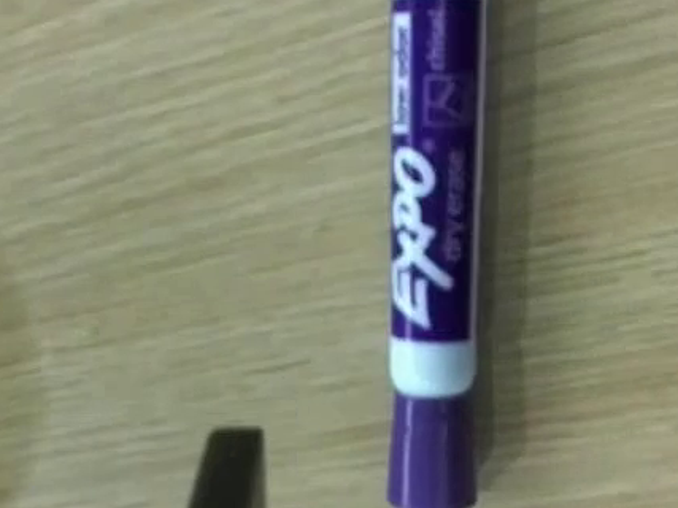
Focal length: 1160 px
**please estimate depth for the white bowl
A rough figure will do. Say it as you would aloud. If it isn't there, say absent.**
absent

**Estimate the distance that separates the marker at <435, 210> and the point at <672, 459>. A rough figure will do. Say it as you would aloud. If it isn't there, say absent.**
Seven centimetres

